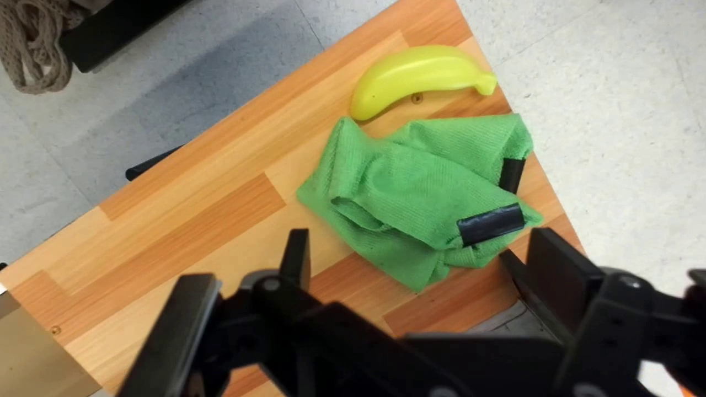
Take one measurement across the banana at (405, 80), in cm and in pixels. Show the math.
Actual span ≈ 9.2 cm
Edges: (353, 91), (478, 65)
Span in pixels = sqrt((478 - 353)^2 + (91 - 65)^2) = 128 px
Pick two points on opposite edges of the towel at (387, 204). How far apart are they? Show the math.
Actual span ≈ 15.6 cm
Edges: (306, 206), (524, 201)
Span in pixels = sqrt((524 - 306)^2 + (206 - 201)^2) = 218 px
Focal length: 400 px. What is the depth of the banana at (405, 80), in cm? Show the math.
Depth = focal length * actual span / span in pixels = 400 * 9.2 / 128 = 28.7 cm
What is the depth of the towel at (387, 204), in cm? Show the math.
Depth = focal length * actual span / span in pixels = 400 * 15.6 / 218 = 28.6 cm
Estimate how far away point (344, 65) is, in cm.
29.5
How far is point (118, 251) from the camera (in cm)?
32.2
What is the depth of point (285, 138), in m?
0.306
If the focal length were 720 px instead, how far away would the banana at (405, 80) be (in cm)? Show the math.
Depth = focal length * actual span / span in pixels = 720 * 9.2 / 128 = 51.7 cm
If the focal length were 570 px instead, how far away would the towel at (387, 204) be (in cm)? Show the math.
Depth = focal length * actual span / span in pixels = 570 * 15.6 / 218 = 40.8 cm
